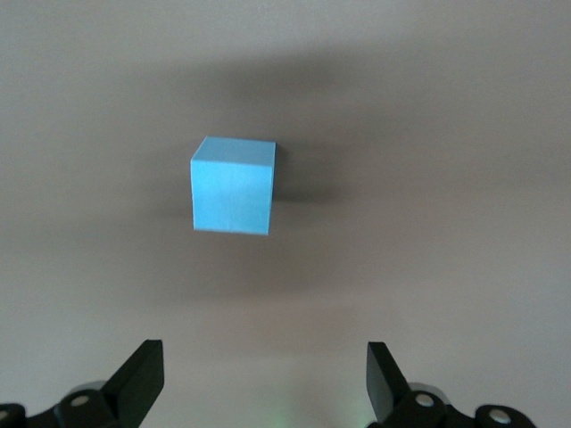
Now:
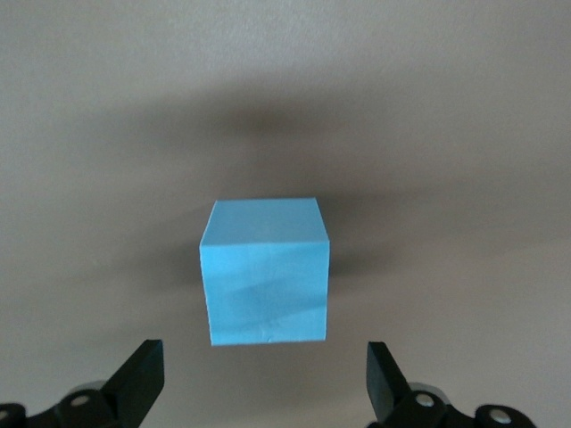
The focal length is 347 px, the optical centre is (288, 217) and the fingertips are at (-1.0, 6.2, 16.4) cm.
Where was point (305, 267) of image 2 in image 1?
[256, 181]
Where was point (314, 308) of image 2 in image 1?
[260, 211]
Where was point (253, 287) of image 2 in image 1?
[223, 192]
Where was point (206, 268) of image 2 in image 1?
[194, 176]
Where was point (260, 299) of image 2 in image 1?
[227, 201]
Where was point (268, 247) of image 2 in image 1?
[233, 166]
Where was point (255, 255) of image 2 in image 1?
[225, 170]
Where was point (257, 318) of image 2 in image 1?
[224, 214]
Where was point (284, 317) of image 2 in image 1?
[241, 215]
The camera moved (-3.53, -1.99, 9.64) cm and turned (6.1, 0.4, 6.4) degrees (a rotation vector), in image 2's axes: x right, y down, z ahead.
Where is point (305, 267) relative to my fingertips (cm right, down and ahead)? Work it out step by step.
In image 1: (256, 181)
Lens distortion: small
Without the rotation = (256, 181) rotated by (-6.1, -0.4, -6.4) degrees = (252, 222)
Parallax in x = 252 - 305 = -53 px
Pixels from centre = 252 - 288 = -36 px
Depth = (focal length * move right - pixels from centre * move ahead) / parallax = (347 * (-3.53) - (-36) * 9.64) / (-53) = (-1224.91 - (-347.04)) / (-53) = -877.87 / (-53) = 16.6 cm
Right of the camera = (x - centre x) * depth / focal length = (305 - 288) * 16.6 / 347 = 0.8 cm
Down from the camera = (y - centre y) * depth / focal length = (267 - 217) * 16.6 / 347 = 2.4 cm
From the fingertips = (right, down, depth) - fingertips = (0.8, 2.4, 16.6) - (-1.0, 6.2, 16.4) = (1.8, -3.8, 0.2) cm
Would the fingertips close on that exact spot? no
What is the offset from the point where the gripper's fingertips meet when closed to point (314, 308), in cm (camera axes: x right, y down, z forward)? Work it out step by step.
In image 1: (260, 211)
Lens distortion: small
Without the rotation = (260, 211) rotated by (-6.1, -0.4, -6.4) degrees = (259, 251)
Parallax in y = 251 - 308 = -57 px
Pixels from centre = 251 - 217 = 34 px
Depth = (focal length * move down - pixels from centre * move ahead) / parallax = (347 * (-1.99) - 34 * 9.64) / (-57) = (-690.53 - 327.76) / (-57) = -1018.29 / (-57) = 17.9 cm
Right of the camera = (x - centre x) * depth / focal length = (314 - 288) * 17.9 / 347 = 1.3 cm
Down from the camera = (y - centre y) * depth / focal length = (308 - 217) * 17.9 / 347 = 4.7 cm
From the fingertips = (right, down, depth) - fingertips = (1.3, 4.7, 17.9) - (-1.0, 6.2, 16.4) = (2.3, -1.5, 1.5) cm
Would the fingertips close on that exact spot? no
